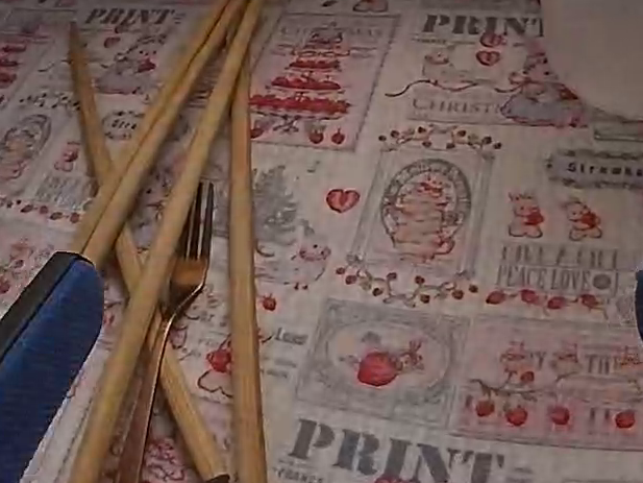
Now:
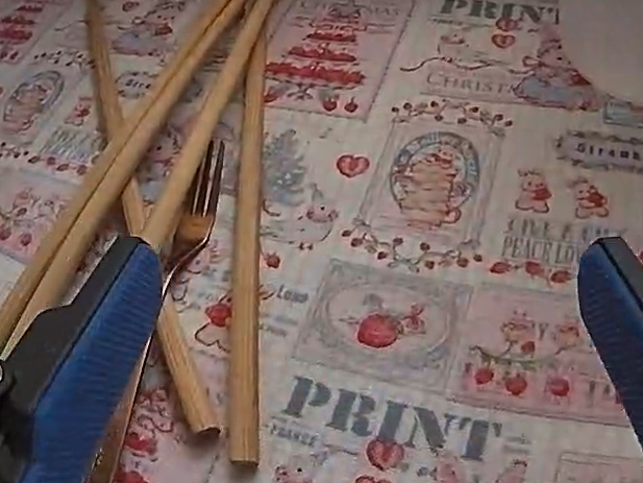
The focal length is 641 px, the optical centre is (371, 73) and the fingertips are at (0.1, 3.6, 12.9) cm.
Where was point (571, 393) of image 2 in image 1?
[572, 421]
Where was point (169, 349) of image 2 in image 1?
[172, 397]
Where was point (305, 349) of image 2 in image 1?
[306, 390]
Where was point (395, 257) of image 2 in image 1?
[390, 292]
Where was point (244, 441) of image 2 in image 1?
out of view
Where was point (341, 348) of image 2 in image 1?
[342, 388]
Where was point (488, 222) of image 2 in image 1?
[481, 251]
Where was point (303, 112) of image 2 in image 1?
[290, 145]
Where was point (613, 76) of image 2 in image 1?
[601, 91]
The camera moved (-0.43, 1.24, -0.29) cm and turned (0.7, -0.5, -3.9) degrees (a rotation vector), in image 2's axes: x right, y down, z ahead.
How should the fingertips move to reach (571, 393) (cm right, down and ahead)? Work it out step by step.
Match in image 1: (572, 421)
Lens distortion: too large to triangulate
Estimated depth ≈ 14.0 cm
Right of the camera ≈ 5.0 cm
Down from the camera ≈ 8.0 cm
Offset = (right, down, depth) − fingertips = (5.0, 8.0, 14.0) − (0.1, 3.6, 12.9) = (4.9, 4.4, 1.1) cm
Would the fingertips close on that exact spot? no
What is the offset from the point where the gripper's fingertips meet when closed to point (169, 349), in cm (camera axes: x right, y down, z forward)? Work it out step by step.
Match in image 1: (172, 397)
Lens distortion: too large to triangulate
Estimated depth ≈ 15.5 cm
Right of the camera ≈ -5.4 cm
Down from the camera ≈ 7.4 cm
Offset = (right, down, depth) − fingertips = (-5.4, 7.4, 15.5) − (0.1, 3.6, 12.9) = (-5.5, 3.8, 2.6) cm
Would the fingertips close on that exact spot? no
